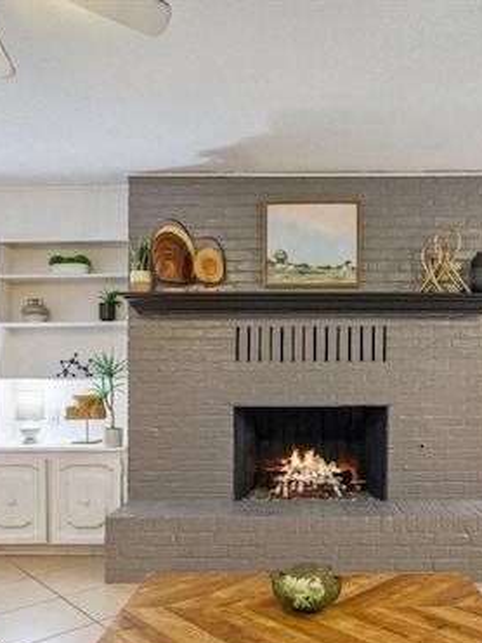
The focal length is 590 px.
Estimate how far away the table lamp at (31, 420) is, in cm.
425.8
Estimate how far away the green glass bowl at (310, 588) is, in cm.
193.0
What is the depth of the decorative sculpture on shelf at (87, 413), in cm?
409.8
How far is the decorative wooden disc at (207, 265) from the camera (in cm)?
377.7
